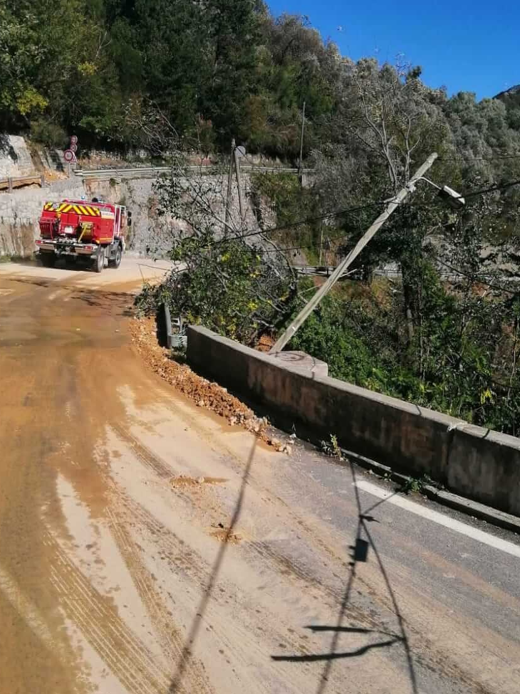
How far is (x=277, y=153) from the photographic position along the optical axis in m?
64.2

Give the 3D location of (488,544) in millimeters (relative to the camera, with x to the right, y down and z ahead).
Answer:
(1738, 1490, 5045)

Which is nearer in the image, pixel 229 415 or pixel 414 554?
pixel 414 554

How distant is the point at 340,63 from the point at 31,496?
77.4m

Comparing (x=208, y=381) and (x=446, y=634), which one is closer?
(x=446, y=634)

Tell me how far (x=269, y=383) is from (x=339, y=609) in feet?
13.8

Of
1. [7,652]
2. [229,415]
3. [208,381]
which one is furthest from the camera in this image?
[208,381]

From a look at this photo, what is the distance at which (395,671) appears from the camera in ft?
12.1

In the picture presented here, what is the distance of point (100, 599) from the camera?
13.8 ft

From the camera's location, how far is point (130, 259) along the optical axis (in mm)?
31606

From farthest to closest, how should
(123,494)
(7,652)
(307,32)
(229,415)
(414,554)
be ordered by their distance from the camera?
1. (307,32)
2. (229,415)
3. (123,494)
4. (414,554)
5. (7,652)

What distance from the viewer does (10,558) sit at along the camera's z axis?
462 cm

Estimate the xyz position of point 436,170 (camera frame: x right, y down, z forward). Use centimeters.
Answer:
(935, -932, 3392)

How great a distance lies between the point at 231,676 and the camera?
3613 millimetres

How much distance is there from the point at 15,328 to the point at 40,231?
13.0 meters

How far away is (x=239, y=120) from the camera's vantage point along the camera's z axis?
5726cm

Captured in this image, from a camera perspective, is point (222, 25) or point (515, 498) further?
point (222, 25)

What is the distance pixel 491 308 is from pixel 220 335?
5.83 metres

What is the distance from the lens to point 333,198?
44206 mm

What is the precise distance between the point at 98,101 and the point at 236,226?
30.9 metres

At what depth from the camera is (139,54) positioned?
167 feet

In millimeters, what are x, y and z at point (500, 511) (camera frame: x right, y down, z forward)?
(1980, 1346, 5445)

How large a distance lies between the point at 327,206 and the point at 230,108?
17355 mm
